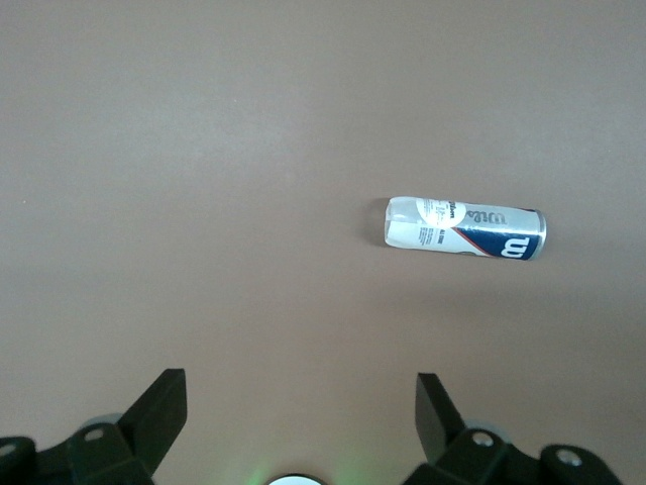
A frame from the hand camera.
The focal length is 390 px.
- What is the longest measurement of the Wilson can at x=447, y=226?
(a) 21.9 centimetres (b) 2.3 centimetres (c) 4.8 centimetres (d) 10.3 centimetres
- a
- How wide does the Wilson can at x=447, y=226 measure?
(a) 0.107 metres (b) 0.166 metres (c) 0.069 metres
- c
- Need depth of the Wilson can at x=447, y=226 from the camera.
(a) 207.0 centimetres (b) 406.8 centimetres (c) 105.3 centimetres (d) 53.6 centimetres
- d
